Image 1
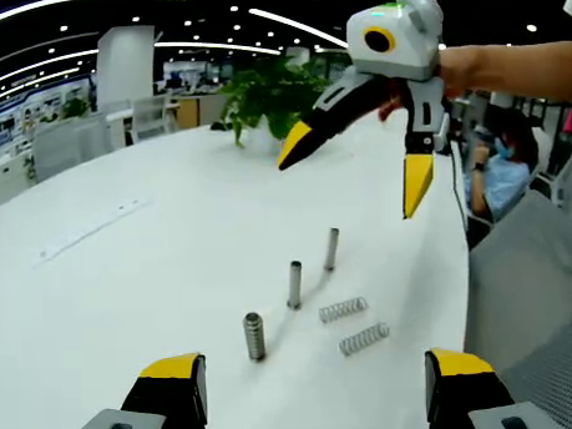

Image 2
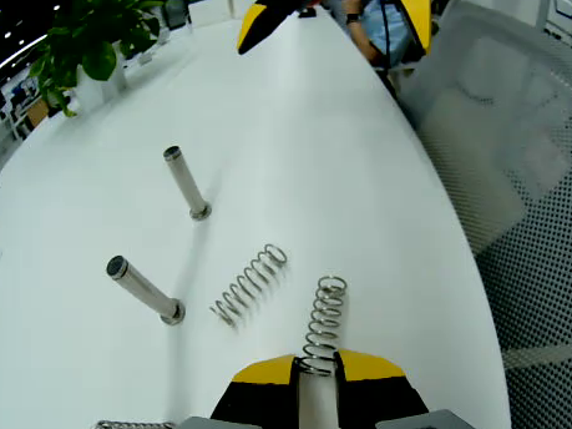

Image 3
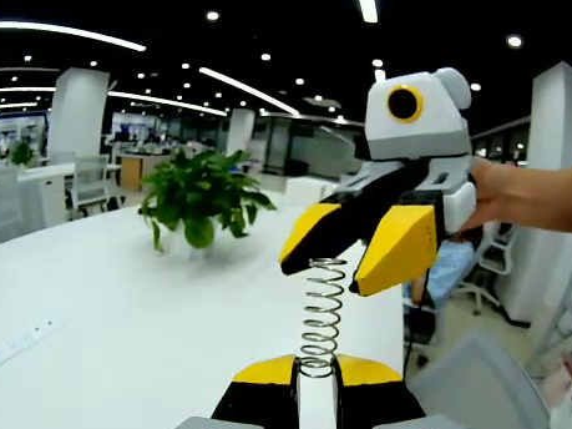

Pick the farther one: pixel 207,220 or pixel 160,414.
pixel 207,220
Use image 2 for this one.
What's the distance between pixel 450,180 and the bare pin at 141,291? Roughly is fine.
26 centimetres
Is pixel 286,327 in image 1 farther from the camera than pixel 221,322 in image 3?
nope
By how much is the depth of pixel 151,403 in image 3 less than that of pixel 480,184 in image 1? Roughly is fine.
65 centimetres
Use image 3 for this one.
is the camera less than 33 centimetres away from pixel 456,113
yep
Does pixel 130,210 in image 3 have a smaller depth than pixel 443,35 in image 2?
nope
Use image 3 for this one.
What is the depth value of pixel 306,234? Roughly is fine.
12 centimetres
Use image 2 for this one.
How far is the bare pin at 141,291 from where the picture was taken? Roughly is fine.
11 centimetres
